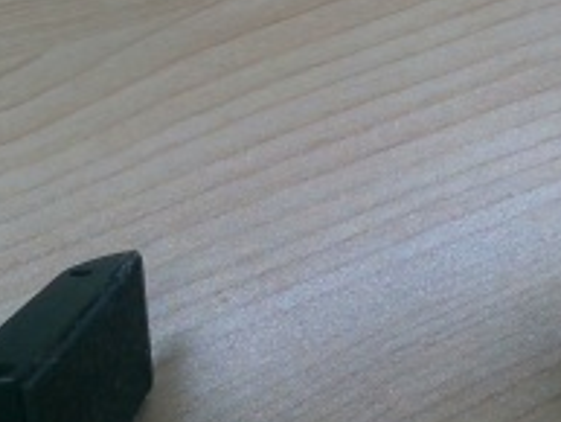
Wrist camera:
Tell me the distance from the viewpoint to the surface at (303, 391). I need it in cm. About 10.3 centimetres.
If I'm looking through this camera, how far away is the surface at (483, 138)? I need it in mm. About 131 millimetres.
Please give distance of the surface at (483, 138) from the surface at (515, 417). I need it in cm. About 5.8 centimetres.
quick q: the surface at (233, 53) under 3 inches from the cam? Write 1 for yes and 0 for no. 0
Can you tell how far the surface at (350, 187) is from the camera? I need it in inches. About 4.9 inches.
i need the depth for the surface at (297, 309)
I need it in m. About 0.111 metres.
